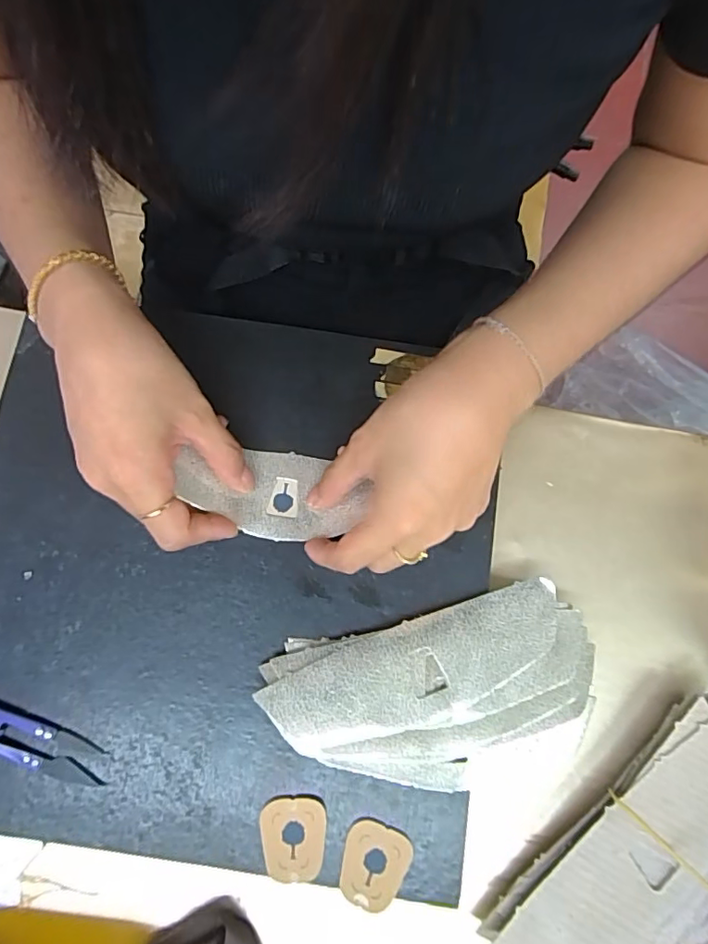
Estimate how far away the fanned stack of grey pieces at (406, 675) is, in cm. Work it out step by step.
Opposite edges: (270, 722), (590, 640)
Physical size ≈ 17.6 cm
Apparent size = √((590 - 270)² + (722 - 640)²) = 330 px
Focal length ≈ 540 px
Distance from the camera = focal length · physical size / apparent size = 540 · 17.6 / 330 = 28.8 cm
